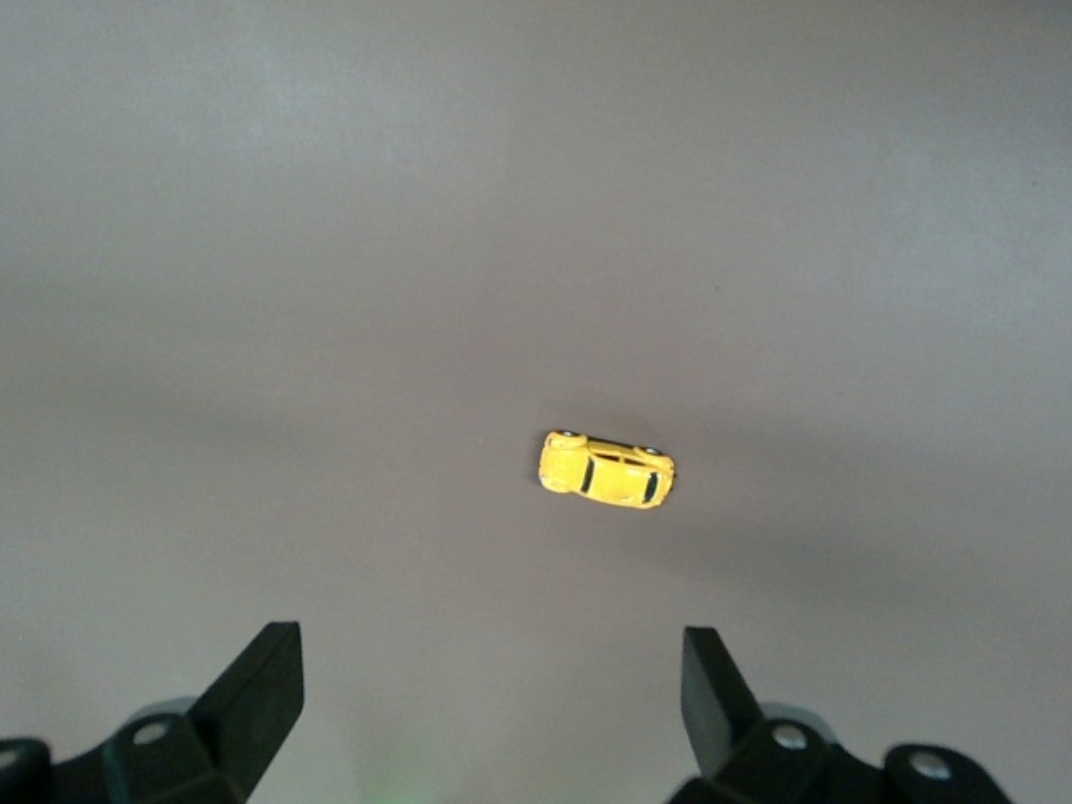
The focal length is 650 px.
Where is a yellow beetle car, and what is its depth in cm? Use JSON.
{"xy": [612, 473], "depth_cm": 49.0}
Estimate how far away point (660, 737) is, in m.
0.583
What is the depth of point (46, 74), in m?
0.470
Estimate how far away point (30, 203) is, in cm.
49.3
